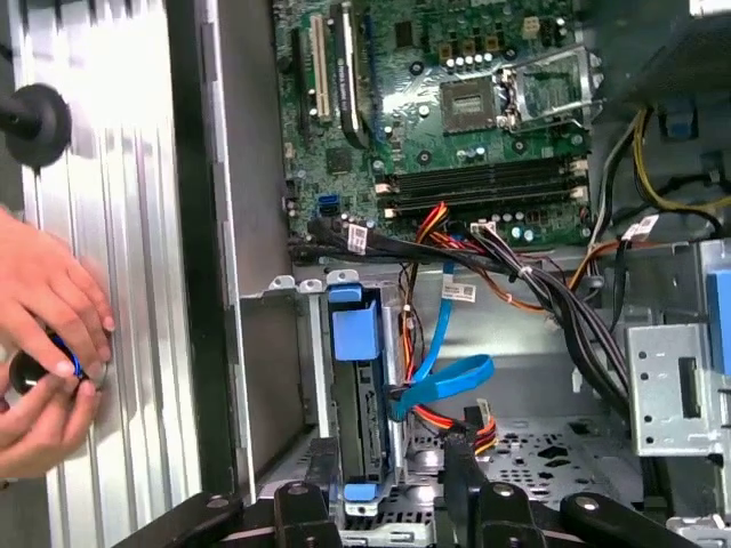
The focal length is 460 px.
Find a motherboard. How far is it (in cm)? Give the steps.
Position in the image: (423, 103)
Opposite edges: (281, 124), (584, 124)
Size in pixels = 584 - 281 = 303 px
Physical size: about 24.5 cm
Distance = focal length * physical size / size in pixels = 460 * 24.5 / 303 = 37.2 cm
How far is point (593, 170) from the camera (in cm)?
35.3
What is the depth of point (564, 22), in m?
0.35
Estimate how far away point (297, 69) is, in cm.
38.4
